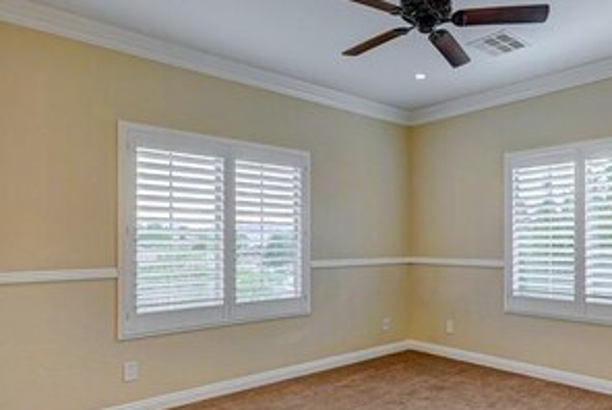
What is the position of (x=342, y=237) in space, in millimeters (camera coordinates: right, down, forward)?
(415, 327, 5132)

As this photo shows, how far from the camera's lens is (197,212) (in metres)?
4.28

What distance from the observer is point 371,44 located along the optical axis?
3.07m

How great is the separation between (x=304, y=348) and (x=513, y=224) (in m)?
2.23

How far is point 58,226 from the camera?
150 inches

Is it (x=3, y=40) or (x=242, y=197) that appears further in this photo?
(x=242, y=197)

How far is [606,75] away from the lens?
12.3 ft

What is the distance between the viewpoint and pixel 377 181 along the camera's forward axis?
212 inches

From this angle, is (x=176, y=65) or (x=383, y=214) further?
(x=383, y=214)

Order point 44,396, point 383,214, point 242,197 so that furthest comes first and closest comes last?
point 383,214
point 242,197
point 44,396

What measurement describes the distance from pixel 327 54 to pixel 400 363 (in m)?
2.91

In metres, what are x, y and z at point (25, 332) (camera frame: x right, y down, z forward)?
(-1.64, 0.81, 3.66)

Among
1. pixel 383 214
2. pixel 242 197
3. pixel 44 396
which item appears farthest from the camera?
pixel 383 214

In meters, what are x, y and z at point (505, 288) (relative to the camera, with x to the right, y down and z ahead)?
(1.87, 0.78, 4.48)

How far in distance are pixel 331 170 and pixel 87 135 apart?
6.64ft

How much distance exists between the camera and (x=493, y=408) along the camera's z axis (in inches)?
137

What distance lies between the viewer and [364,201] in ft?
17.4

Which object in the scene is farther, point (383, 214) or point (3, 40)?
point (383, 214)

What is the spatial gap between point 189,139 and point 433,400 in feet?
8.92

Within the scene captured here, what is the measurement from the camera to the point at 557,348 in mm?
3978

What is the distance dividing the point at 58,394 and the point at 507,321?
347 centimetres

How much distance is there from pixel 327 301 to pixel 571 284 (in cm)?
226

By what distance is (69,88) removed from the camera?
390 centimetres
